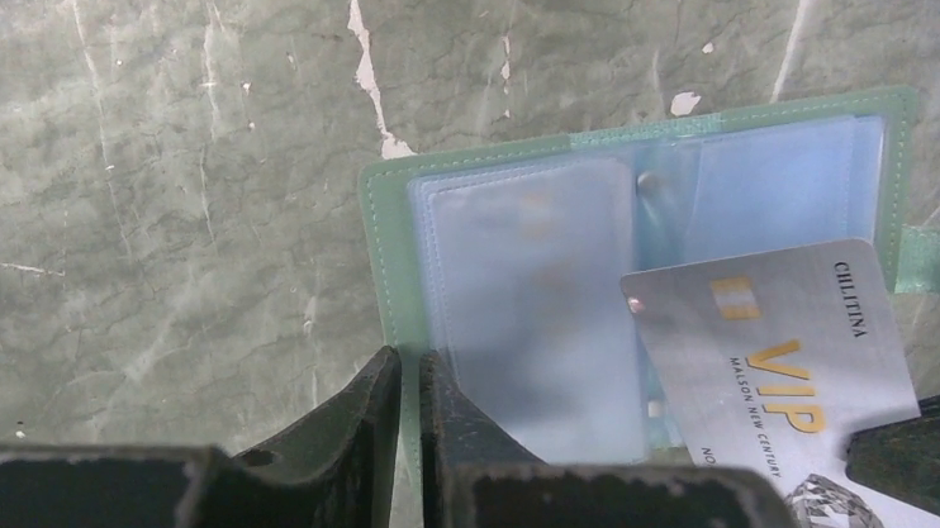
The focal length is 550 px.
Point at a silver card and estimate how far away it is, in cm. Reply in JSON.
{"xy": [783, 381], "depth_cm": 12.8}
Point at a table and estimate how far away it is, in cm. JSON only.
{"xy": [124, 217], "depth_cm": 14.6}
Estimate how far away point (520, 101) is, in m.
0.148
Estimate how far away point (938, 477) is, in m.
0.111
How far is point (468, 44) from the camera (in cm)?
14.2
